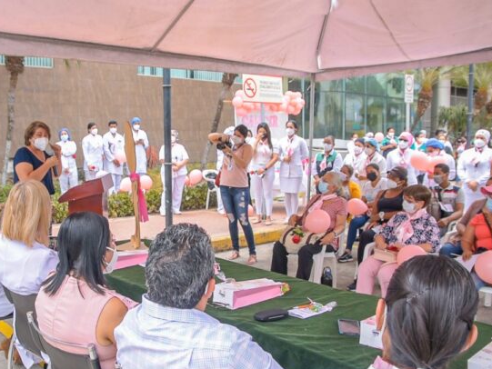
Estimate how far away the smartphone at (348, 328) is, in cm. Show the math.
Opposite edges: (337, 327), (360, 327)
True size across the line of sight ≈ 9.3 cm
Size in pixels = 360 − 337 = 23 px
Focal length ≈ 500 px
Depth = focal length × true size / size in pixels = 500 × 9.3 / 23 = 202.2 cm
